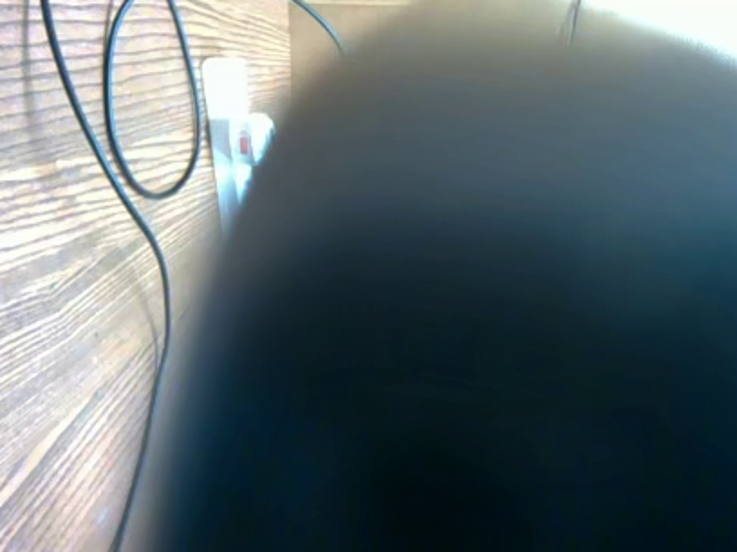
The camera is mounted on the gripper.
<question>Find the distance between point (9,502) and the camera.
Options: 989 millimetres | 589 millimetres | 350 millimetres | 209 millimetres</question>
<answer>350 millimetres</answer>
<question>Length of the straight line joining point (58,56) and point (136,498)?
Options: 335 millimetres | 616 millimetres</question>
<answer>335 millimetres</answer>
<question>Quick one: depth of point (58,56)?
Options: 248 millimetres | 377 millimetres</question>
<answer>377 millimetres</answer>
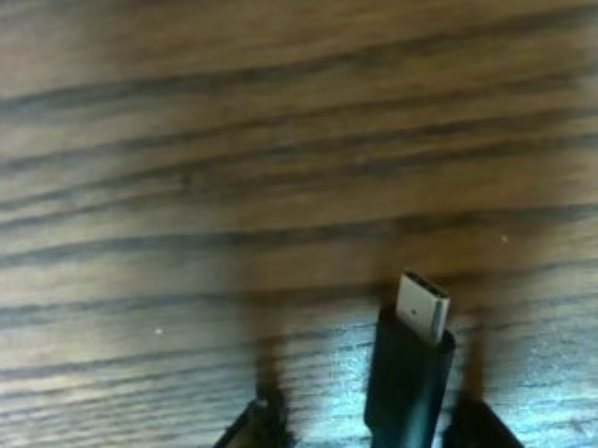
<question>Find the distance between point (465,402) and the camera.
Options: 91 millimetres | 60 millimetres</question>
<answer>91 millimetres</answer>
<question>Length of the straight line joining point (447,189) and point (345,52)?
Options: 12 millimetres | 22 millimetres</question>
<answer>22 millimetres</answer>
<question>Quick one: depth of point (328,176)?
Options: 81 millimetres | 51 millimetres | 32 millimetres</question>
<answer>81 millimetres</answer>
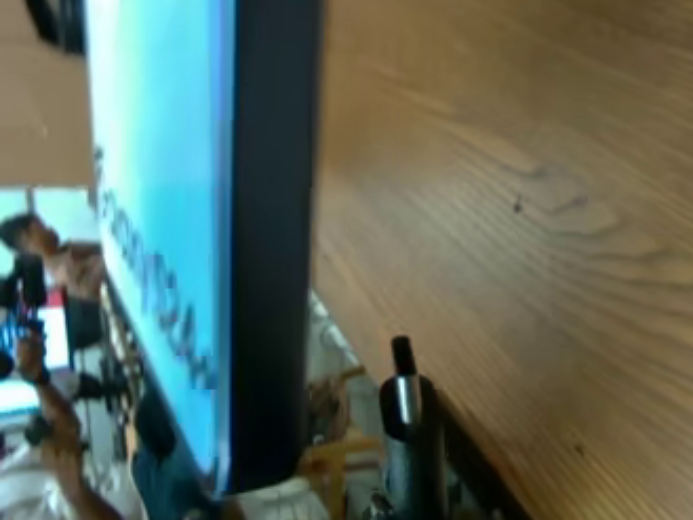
<question>Find the distance between point (472,415) and the camera.
Options: 799 millimetres | 467 millimetres</question>
<answer>467 millimetres</answer>
<question>Length of the straight line joining point (462,222) and point (392,158)?
Options: 57 millimetres | 219 millimetres | 111 millimetres</question>
<answer>111 millimetres</answer>
<question>Quick one: depth of point (462,222)?
Options: 464 millimetres | 310 millimetres</question>
<answer>464 millimetres</answer>
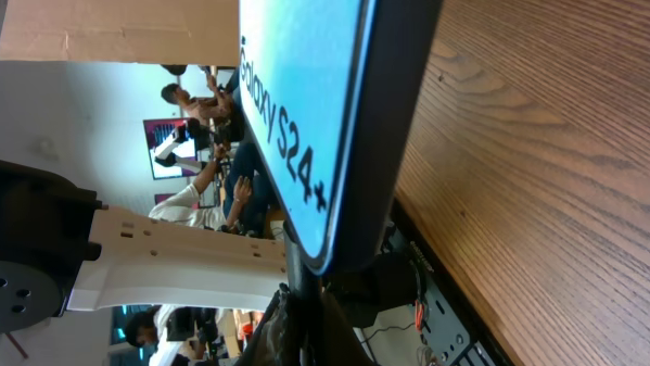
<question>Find the distance between point (444,343) and the camera.
Options: 380 millimetres | 158 millimetres | 591 millimetres | 245 millimetres</question>
<answer>380 millimetres</answer>
<question>Length of the straight line joining point (614,4) and point (565,36)?
Options: 231 millimetres | 62 millimetres | 32 millimetres | 119 millimetres</question>
<answer>32 millimetres</answer>
<question>Quick one: depth of point (391,297)?
Options: 181 millimetres | 44 millimetres | 90 millimetres | 365 millimetres</question>
<answer>365 millimetres</answer>
